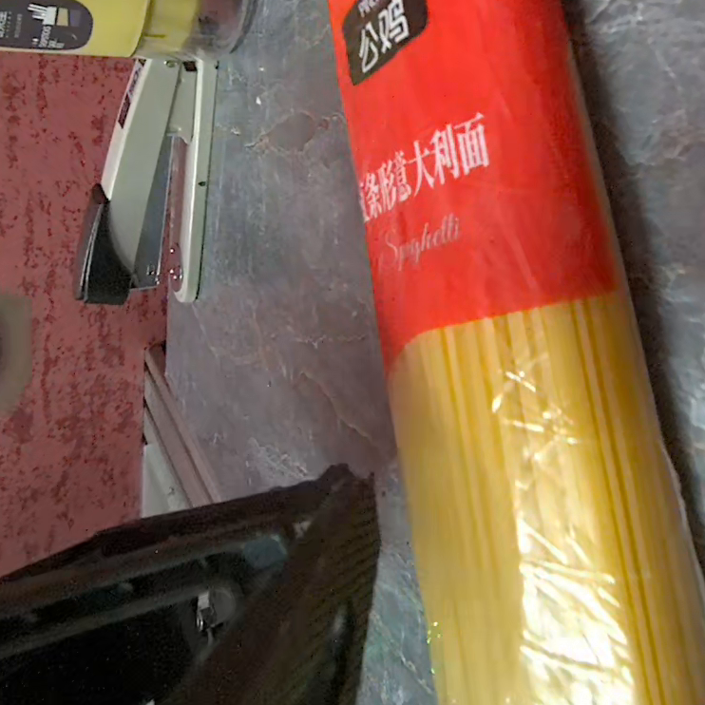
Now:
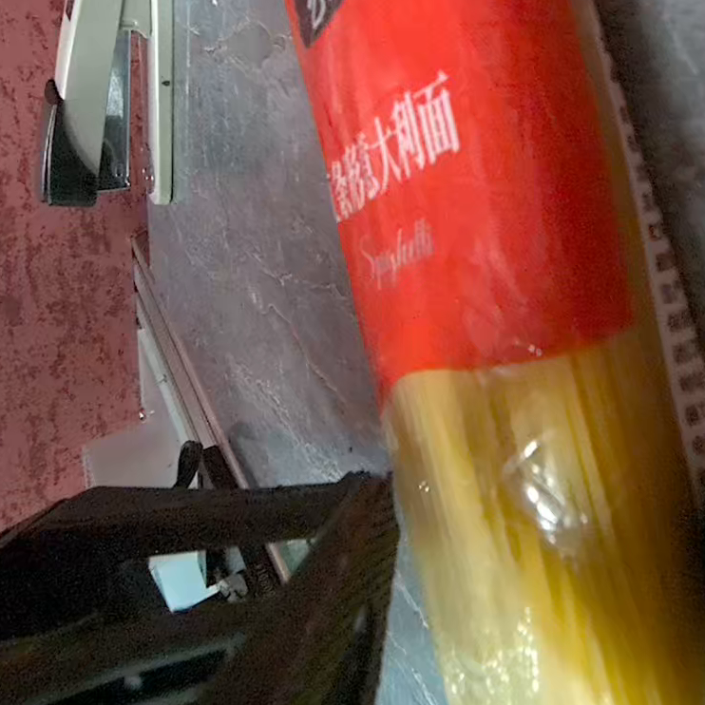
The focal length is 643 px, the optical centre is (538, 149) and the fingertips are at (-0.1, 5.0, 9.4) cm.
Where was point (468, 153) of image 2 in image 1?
[496, 165]
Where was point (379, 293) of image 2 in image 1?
[400, 273]
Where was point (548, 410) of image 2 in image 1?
[546, 339]
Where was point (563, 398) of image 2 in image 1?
[559, 330]
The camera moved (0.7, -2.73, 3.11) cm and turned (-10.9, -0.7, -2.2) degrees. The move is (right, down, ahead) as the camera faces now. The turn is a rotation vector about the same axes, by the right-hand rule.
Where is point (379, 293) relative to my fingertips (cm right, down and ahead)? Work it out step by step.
In image 1: (400, 273)
Lens distortion: small
Corrected for the turn = (400, 273) rotated by (10.9, 0.7, 2.2) degrees = (408, 144)
Parallax in y = 144 − 293 = -149 px
Pixels from centre = 144 − 149 = -5 px
Depth = (focal length × move down − pixels from centre × move ahead) / parallax = (643 × (-2.73) − (-5) × 3.11) / (-149) = (-1755.39 − (-15.55)) / (-149) = -1739.84 / (-149) = 11.7 cm
Right of the camera ≈ -2.9 cm
Down from the camera ≈ 2.4 cm
Offset = (right, down, depth) − fingertips = (-2.9, 2.4, 11.7) − (-0.1, 5.0, 9.4) = (-2.8, -2.6, 2.3) cm
Between the fingers? no
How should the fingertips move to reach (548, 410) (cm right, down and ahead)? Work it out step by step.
In image 1: (546, 339)
Lens distortion: small
Corrected for the turn = (546, 339) rotated by (10.9, 0.7, 2.2) degrees = (549, 212)
Parallax in y = 212 − 410 = -198 px
Pixels from centre = 212 − 149 = 63 px
Depth = (focal length × move down − pixels from centre × move ahead) / parallax = (643 × (-2.73) − 63 × 3.11) / (-198) = (-1755.39 − 195.93) / (-198) = -1951.32 / (-198) = 9.9 cm
Right of the camera ≈ 0.2 cm
Down from the camera ≈ 3.8 cm
Offset = (right, down, depth) − fingertips = (0.2, 3.8, 9.9) − (-0.1, 5.0, 9.4) = (0.3, -1.2, 0.5) cm
Between the fingers? maybe
